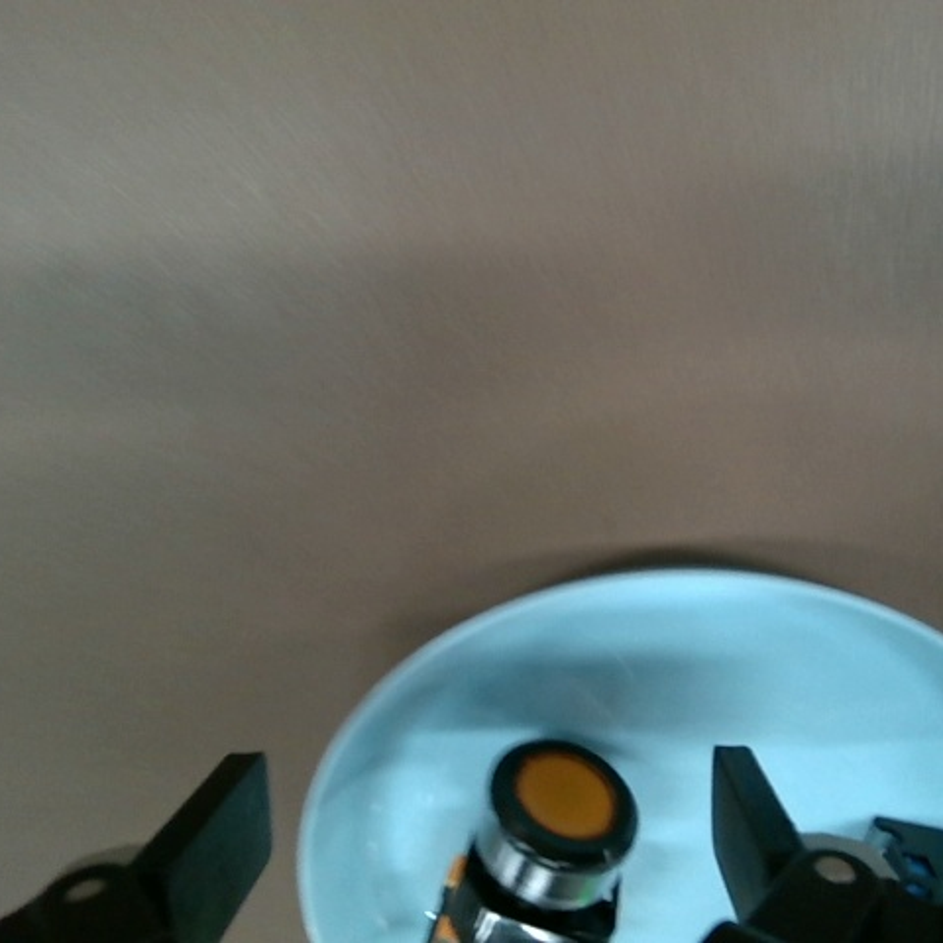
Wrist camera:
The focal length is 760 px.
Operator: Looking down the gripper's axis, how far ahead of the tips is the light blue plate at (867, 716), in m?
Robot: Approximately 0.011 m.
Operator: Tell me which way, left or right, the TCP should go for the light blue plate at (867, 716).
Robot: Looks like right.
